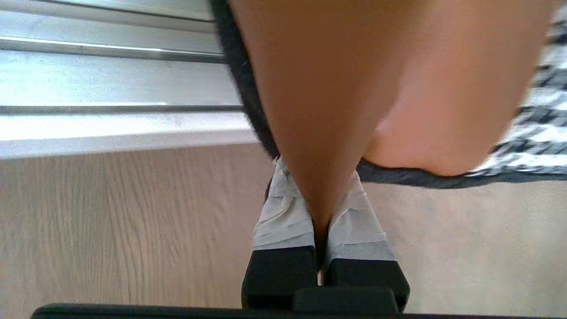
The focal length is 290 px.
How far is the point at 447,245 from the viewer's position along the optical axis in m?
0.539

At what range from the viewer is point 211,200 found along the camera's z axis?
1.019 ft

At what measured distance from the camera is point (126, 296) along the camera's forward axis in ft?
0.928

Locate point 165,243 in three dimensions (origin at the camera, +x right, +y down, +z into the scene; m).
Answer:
(-0.122, 0.081, 0.296)

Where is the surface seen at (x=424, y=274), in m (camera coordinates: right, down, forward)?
(0.256, 0.199, 0.519)

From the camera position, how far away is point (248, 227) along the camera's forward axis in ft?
1.102

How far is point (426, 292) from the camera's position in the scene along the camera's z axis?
1.752 ft

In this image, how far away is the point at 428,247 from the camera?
514 mm

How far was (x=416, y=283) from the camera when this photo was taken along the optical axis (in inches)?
20.24

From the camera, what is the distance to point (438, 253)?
52.9 centimetres

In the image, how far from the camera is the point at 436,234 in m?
0.520
